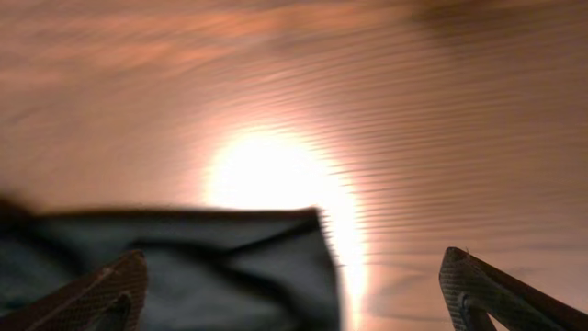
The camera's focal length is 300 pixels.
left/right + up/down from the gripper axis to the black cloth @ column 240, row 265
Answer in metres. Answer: left 0.042 meters and down 0.104 meters
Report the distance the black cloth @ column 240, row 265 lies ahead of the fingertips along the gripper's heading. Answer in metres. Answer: ~0.114 meters
